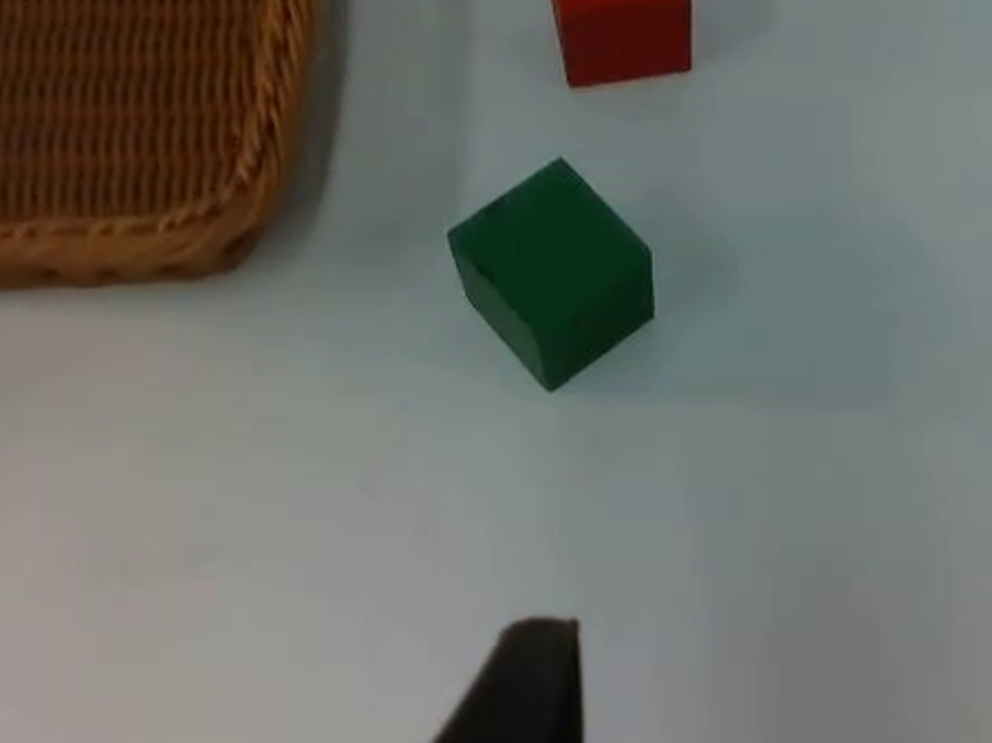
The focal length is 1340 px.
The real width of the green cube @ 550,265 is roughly 59 mm.
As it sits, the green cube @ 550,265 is 47 mm tall.
